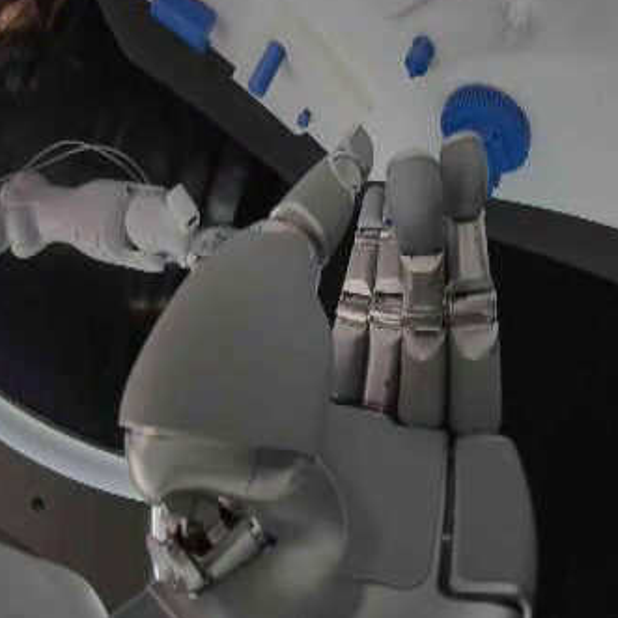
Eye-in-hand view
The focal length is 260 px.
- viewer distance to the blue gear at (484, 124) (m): 0.112
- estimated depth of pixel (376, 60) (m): 0.137
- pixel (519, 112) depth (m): 0.097
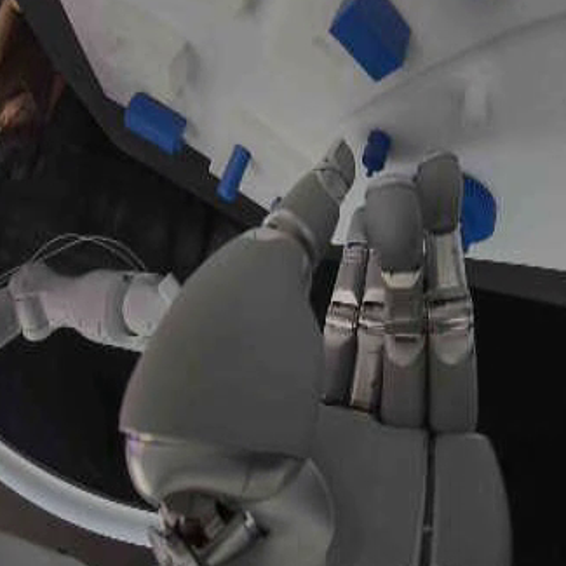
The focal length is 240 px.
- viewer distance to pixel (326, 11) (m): 0.060
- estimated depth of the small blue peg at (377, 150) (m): 0.115
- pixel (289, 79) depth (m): 0.110
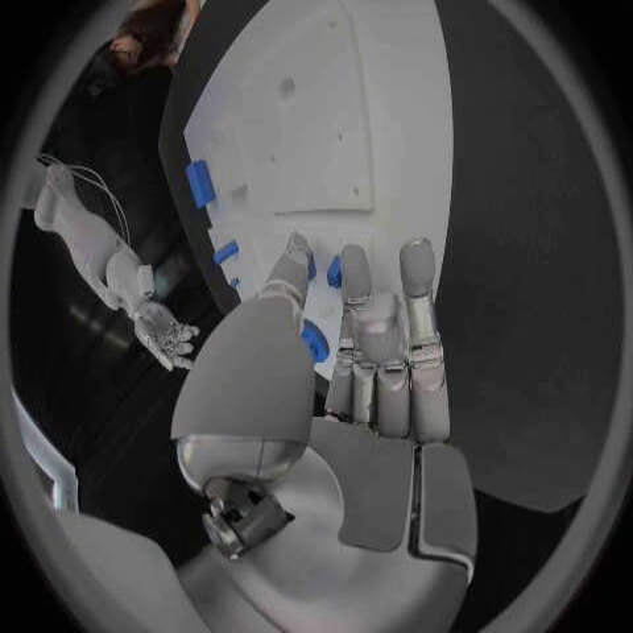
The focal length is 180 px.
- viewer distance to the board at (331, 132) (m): 0.094
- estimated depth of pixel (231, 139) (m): 0.144
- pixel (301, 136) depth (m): 0.106
